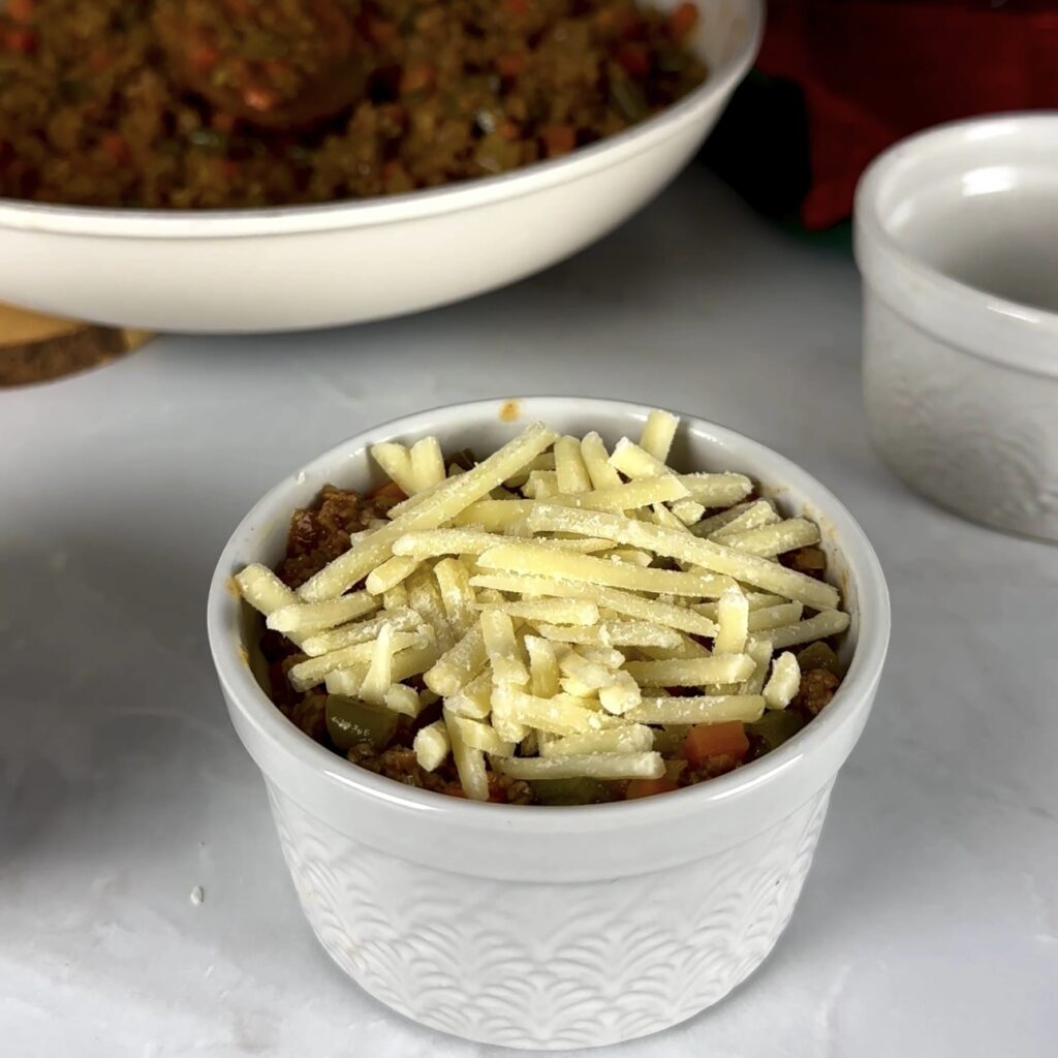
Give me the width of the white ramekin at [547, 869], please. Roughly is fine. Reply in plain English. Maybe 9 cm.
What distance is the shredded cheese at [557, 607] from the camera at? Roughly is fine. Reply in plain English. 30 cm or so.
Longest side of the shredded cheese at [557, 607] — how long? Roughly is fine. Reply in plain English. Probably 9 cm.
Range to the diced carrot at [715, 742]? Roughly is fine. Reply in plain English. Roughly 29 cm from the viewpoint.
